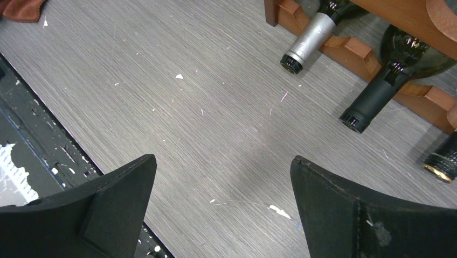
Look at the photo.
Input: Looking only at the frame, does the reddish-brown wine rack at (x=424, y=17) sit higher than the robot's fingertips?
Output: Yes
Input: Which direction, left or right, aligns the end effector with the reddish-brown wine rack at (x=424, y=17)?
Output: right
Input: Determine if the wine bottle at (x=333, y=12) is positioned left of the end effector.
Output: No
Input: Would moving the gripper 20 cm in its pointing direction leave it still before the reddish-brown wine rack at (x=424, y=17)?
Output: No
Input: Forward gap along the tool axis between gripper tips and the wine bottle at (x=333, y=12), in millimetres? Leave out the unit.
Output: 184
